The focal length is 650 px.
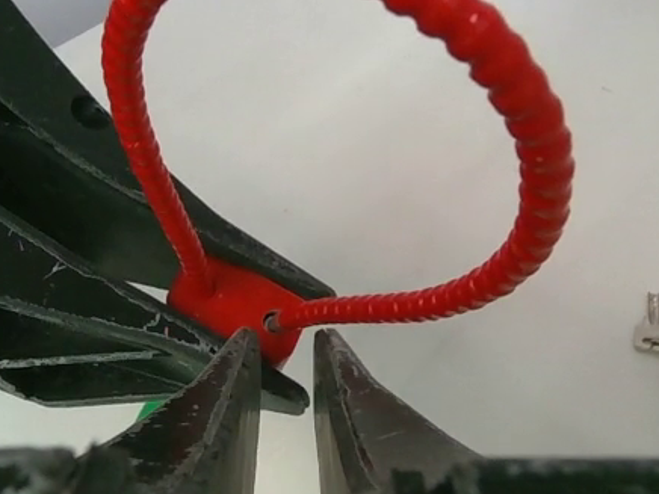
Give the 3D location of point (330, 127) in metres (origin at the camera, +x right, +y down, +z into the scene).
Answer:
(0.000, -0.088, 0.489)

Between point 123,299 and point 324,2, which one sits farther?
point 324,2

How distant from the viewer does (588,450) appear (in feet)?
0.993

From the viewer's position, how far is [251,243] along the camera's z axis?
6.32 inches

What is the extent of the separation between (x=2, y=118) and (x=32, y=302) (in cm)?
4.2

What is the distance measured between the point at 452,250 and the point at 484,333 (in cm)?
6.2

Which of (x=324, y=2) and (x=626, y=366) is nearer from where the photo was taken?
(x=626, y=366)

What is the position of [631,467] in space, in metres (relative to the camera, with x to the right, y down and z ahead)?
(0.016, 0.012, 0.035)

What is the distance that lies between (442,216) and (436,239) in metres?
0.020

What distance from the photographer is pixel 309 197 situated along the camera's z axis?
439 millimetres

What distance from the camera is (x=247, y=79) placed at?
0.547 metres

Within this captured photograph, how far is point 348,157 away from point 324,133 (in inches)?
1.40

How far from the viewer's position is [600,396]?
12.66 inches

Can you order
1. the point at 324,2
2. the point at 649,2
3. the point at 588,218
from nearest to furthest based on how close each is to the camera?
the point at 588,218
the point at 649,2
the point at 324,2

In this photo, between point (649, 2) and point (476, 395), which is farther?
point (649, 2)

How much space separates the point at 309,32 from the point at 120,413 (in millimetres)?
388

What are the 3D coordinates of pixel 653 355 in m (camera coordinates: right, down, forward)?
(0.162, 0.055, 0.334)

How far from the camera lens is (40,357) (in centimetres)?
15.7

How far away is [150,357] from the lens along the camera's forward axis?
157 millimetres

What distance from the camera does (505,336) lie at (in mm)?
350

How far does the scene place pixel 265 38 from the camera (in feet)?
1.940

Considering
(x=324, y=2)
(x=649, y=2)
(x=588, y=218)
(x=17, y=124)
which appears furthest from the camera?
(x=324, y=2)

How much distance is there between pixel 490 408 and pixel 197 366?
208 millimetres
